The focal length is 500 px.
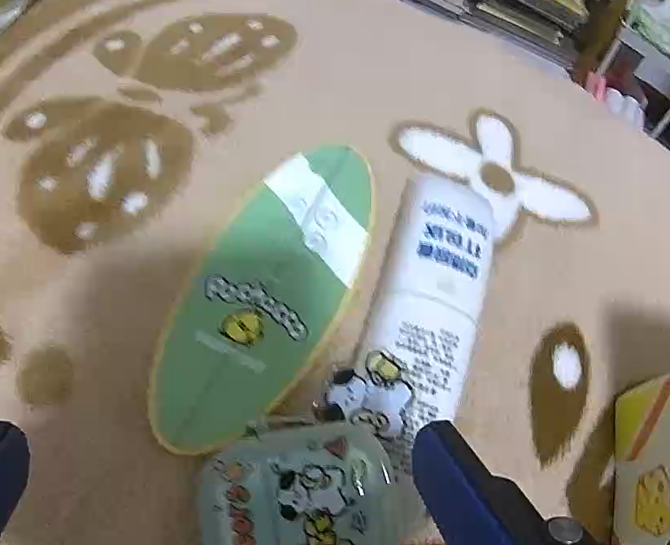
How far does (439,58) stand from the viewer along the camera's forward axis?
0.980 feet

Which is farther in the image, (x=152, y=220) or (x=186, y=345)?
(x=152, y=220)

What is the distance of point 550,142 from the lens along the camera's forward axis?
0.280m

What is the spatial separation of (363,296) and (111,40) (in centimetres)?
22.4

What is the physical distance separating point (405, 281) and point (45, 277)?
14.2cm

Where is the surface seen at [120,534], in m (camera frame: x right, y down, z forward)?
(-0.066, 0.086, 0.136)

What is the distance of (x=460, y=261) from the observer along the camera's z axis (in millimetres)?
191

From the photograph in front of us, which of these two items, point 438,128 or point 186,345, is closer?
point 186,345

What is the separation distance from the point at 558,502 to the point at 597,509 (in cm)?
2.4

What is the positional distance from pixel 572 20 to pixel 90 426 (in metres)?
1.032

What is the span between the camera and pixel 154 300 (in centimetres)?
17.7

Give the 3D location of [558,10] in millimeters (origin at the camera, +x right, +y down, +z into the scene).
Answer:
(461, -495, 811)

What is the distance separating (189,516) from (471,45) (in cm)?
32.8

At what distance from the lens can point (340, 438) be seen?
0.134 meters

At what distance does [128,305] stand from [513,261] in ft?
0.553

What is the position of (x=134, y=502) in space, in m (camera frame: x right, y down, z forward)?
(-0.062, 0.076, 0.142)

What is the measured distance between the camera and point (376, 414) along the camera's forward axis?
16.1cm

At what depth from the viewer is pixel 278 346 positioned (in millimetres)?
170

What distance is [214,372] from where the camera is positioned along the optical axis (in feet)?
0.531

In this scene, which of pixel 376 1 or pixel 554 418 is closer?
pixel 554 418

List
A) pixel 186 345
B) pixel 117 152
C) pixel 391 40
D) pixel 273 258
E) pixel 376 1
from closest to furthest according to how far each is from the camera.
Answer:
pixel 186 345, pixel 273 258, pixel 117 152, pixel 391 40, pixel 376 1

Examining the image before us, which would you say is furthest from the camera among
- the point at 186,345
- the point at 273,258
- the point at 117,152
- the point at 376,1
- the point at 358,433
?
the point at 376,1

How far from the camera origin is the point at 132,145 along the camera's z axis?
0.218m
